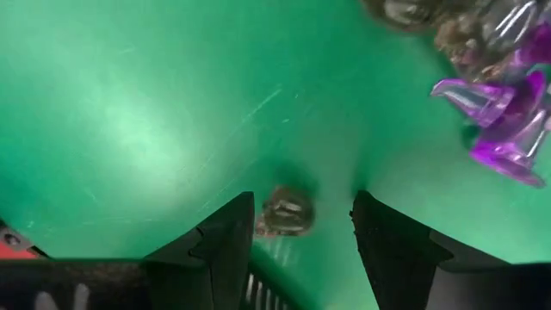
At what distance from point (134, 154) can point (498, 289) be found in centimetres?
12.6

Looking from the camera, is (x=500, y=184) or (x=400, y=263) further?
(x=500, y=184)

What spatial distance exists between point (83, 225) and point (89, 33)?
110 millimetres

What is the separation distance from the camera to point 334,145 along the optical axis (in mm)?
101

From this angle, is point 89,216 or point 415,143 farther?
point 89,216

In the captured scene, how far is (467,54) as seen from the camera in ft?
0.243

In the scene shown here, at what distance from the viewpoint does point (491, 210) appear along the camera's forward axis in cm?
10.1

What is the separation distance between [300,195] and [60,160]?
0.378 feet

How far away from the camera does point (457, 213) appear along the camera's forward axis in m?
0.105

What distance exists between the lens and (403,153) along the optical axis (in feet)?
0.318

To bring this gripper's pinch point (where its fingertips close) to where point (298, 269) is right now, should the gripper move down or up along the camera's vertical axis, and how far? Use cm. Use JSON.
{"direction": "down", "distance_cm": 3.9}

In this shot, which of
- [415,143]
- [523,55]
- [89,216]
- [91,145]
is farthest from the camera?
[89,216]

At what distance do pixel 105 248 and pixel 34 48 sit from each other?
0.371 ft

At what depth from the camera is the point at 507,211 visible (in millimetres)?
100

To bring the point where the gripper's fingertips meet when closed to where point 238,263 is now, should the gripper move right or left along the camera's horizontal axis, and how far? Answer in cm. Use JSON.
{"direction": "left", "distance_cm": 2.2}

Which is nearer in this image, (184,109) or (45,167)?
(184,109)

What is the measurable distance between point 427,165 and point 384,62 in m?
0.040

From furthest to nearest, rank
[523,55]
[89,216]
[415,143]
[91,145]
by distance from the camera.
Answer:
[89,216]
[91,145]
[415,143]
[523,55]

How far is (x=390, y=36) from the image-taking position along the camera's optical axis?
0.258ft

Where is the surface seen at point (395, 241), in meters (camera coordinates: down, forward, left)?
(0.022, 0.072, -0.030)

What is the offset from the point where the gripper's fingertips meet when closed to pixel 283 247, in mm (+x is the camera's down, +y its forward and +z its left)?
(26, 27, 8)

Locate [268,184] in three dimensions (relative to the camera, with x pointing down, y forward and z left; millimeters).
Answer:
(12, 116, 4)

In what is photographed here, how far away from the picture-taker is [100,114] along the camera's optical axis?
0.113 m

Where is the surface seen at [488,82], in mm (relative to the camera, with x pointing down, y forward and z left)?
(-20, 77, -58)

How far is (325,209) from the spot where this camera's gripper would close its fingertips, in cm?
1.3

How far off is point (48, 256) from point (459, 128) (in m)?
0.239

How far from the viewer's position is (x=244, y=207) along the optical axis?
0.090m
